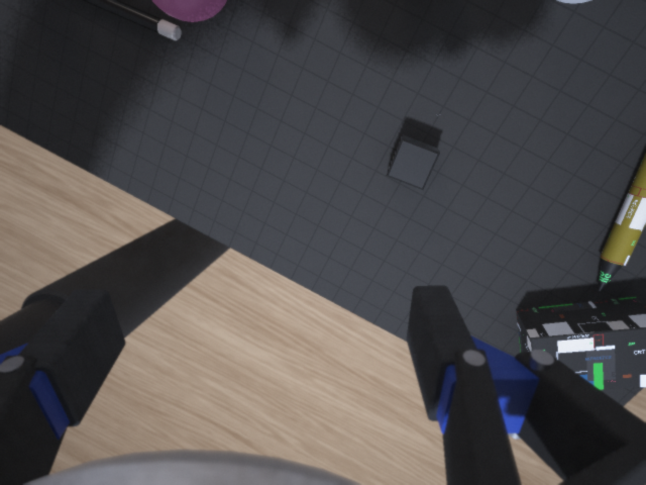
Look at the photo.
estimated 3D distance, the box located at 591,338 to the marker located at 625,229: 7.5 cm.
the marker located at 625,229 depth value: 26.1 cm.
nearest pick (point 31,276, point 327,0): Point 327,0.
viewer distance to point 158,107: 31.0 cm.
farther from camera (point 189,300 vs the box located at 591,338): Point 189,300.
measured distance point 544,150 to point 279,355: 122.9 cm.
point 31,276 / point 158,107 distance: 151.6 cm.
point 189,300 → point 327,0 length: 125.0 cm.
